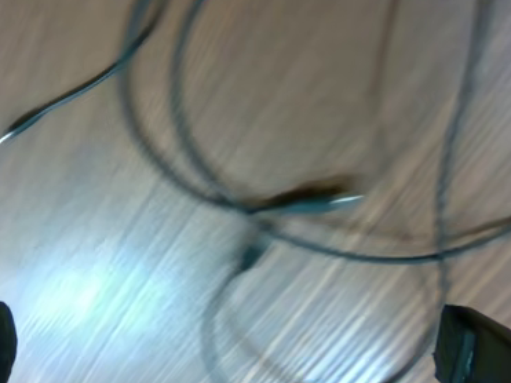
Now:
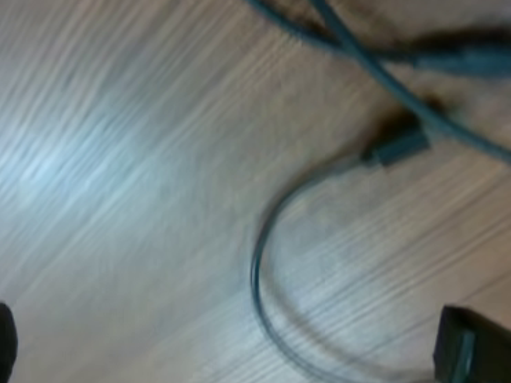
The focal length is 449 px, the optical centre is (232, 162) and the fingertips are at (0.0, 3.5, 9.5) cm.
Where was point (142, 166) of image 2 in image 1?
[146, 285]
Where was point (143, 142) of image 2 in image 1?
[145, 271]
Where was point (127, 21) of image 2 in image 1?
[128, 208]
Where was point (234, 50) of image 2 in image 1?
[184, 217]
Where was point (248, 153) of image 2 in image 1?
[204, 269]
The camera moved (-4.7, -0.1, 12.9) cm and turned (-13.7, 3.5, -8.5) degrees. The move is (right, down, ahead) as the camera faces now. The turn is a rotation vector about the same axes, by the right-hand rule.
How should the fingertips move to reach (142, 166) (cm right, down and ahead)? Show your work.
Same point in image 1: (146, 285)
Lens distortion: small
With the camera's turn undone = (146, 285) rotated by (13.7, -3.5, 8.5) degrees = (111, 160)
Disparity in x = 111 - 142 = -31 px
Pixels from centre = 111 - 232 = -121 px
Depth = (focal length * move right - pixels from centre * move ahead) / disparity = (449 * (-4.7) - (-121) * 12.9) / (-31) = (-2110.3 - (-1560.9)) / (-31) = -549.4 / (-31) = 17.7 cm
Right of the camera = (x - centre x) * depth / focal length = (142 - 232) * 17.7 / 449 = -3.5 cm
Down from the camera = (y - centre y) * depth / focal length = (166 - 162) * 17.7 / 449 = 0.2 cm
Offset = (right, down, depth) - fingertips = (-3.5, 0.2, 17.7) - (0.0, 3.5, 9.5) = (-3.5, -3.3, 8.2) cm
Is that point where the fingertips would close? no
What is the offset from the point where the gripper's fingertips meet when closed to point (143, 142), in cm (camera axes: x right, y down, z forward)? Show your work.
Same point in image 1: (145, 271)
Lens distortion: small
With the camera's turn undone = (145, 271) rotated by (13.7, -3.5, 8.5) degrees = (112, 147)
Disparity in x = 112 - 143 = -31 px
Pixels from centre = 112 - 232 = -120 px
Depth = (focal length * move right - pixels from centre * move ahead) / disparity = (449 * (-4.7) - (-120) * 12.9) / (-31) = (-2110.3 - (-1548)) / (-31) = -562.3 / (-31) = 18.1 cm
Right of the camera = (x - centre x) * depth / focal length = (143 - 232) * 18.1 / 449 = -3.6 cm
Down from the camera = (y - centre y) * depth / focal length = (142 - 162) * 18.1 / 449 = -0.8 cm
Offset = (right, down, depth) - fingertips = (-3.6, -0.8, 18.1) - (0.0, 3.5, 9.5) = (-3.6, -4.3, 8.6) cm
Is that point where the fingertips would close? no
